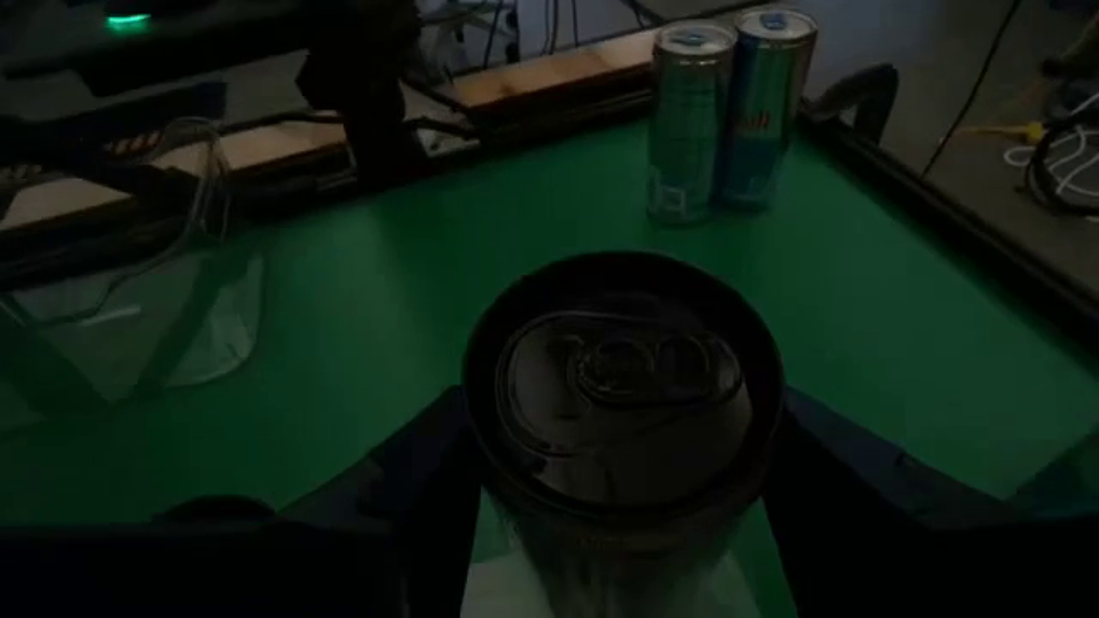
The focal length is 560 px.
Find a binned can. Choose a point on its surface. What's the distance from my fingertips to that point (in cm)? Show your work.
Where the fingertips would meet: pixel (606, 406), depth ≈ 10.9 cm
Binned can: pixel (777, 31), depth ≈ 34.8 cm
Forward = object depth - fingertip depth = 34.8 - 10.9 = 23.9 cm
Right of the fingertips ≈ 13.1 cm
Down from the fingertips ≈ -19.5 cm
Total distance = sqrt(forward^2 + right^2 + down^2) = sqrt(23.9^2 + 13.1^2 + (-19.5)^2) = 33.5 cm
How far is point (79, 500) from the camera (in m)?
0.322
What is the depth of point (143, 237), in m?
0.477
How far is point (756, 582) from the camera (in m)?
0.261
